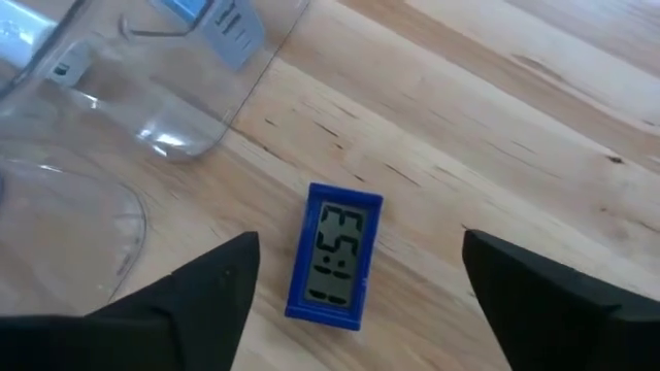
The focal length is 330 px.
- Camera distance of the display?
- 15.4 cm
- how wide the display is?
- 3.4 cm
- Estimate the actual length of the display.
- 6.1 cm
